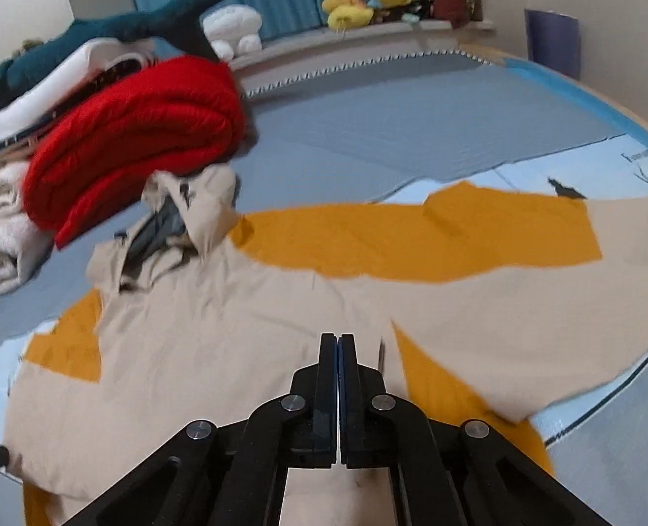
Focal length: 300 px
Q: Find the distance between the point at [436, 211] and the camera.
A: 11.6 in
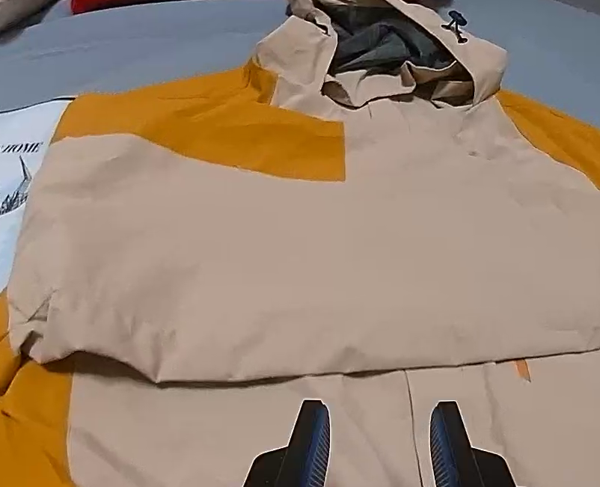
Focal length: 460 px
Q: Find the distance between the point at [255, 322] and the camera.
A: 10.2 in
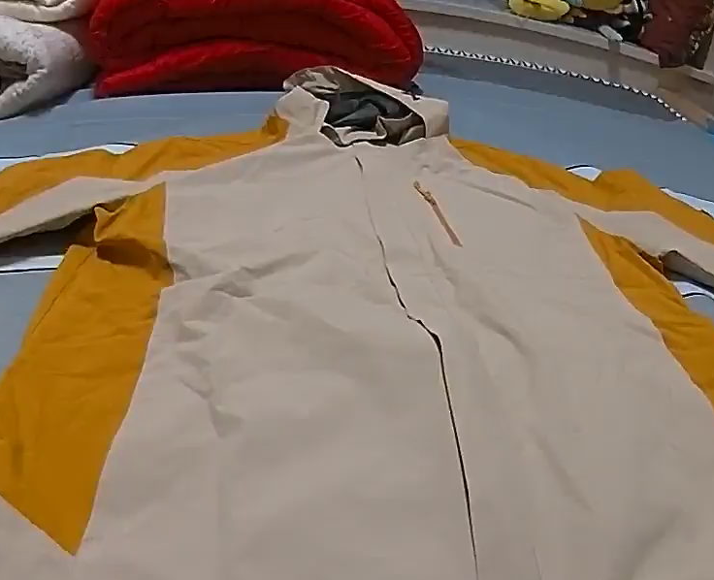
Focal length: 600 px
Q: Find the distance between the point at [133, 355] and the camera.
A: 15.4 in
